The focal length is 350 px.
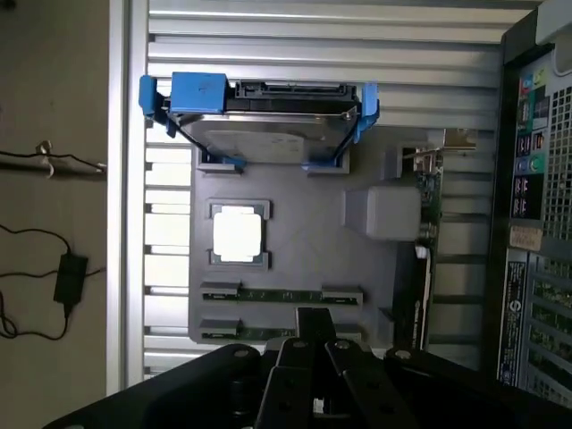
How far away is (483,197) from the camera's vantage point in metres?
0.329

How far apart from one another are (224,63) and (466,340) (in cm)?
35.0

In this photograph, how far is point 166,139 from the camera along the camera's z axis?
1.094 ft

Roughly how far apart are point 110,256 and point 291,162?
196 mm

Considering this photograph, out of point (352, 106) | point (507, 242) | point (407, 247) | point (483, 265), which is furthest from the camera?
point (483, 265)

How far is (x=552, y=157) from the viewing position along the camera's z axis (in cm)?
26.2

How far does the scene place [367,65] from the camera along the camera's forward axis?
0.327 metres

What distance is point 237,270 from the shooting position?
31.8 centimetres

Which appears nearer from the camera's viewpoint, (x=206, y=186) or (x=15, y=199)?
(x=206, y=186)

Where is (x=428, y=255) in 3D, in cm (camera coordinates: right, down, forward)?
(10.3, 2.6, 25.1)

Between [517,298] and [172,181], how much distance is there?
1.097ft

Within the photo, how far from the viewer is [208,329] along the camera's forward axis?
1.023ft

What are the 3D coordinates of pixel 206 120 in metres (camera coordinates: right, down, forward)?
(-0.041, -0.050, 0.180)

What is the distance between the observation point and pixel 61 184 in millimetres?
1186

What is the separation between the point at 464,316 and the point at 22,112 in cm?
146.3

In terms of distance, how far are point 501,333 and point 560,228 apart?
11.6cm

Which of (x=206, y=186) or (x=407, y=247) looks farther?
(x=206, y=186)

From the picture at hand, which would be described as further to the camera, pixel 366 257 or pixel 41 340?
pixel 41 340

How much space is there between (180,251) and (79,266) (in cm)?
104.5

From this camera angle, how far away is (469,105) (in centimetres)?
32.5

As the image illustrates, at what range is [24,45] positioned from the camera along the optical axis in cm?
119.7

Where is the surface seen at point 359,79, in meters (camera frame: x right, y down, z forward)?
(0.070, -0.130, 0.327)

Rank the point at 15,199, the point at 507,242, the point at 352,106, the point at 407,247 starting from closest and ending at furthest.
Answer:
the point at 352,106 → the point at 407,247 → the point at 507,242 → the point at 15,199
